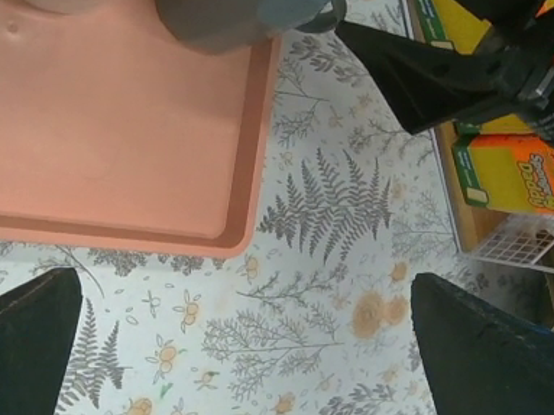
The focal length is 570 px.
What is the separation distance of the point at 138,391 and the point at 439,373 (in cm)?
31.4

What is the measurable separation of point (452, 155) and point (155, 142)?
0.33m

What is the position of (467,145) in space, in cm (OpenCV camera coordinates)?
(18.4, -6.0, 55.6)

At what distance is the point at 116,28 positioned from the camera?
340mm

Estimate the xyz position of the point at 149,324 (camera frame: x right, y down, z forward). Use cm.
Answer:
(-9.0, 8.3, 39.6)

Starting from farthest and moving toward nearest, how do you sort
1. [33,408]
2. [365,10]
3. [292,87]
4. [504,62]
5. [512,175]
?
[512,175], [365,10], [292,87], [504,62], [33,408]

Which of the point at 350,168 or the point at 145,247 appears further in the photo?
the point at 350,168

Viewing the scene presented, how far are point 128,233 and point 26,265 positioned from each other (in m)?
0.06

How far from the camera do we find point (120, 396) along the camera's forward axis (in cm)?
38.7

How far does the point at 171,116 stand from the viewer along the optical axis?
0.37 m

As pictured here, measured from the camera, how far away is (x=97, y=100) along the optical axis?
338 mm

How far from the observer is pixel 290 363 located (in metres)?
0.48

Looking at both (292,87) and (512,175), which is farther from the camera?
(512,175)

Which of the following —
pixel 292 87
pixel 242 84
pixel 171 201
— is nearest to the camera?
pixel 171 201

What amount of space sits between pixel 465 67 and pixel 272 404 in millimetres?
319

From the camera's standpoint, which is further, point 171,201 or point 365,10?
point 365,10

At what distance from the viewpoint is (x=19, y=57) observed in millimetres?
307

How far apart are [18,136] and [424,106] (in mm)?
233

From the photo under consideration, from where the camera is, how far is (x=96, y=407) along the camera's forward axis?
377mm

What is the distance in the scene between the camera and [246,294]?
1.468 ft

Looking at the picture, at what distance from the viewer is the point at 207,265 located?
42.1 centimetres

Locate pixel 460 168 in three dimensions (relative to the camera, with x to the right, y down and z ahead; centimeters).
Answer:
(18.3, -3.9, 57.5)

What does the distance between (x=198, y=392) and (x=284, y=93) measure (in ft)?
0.79
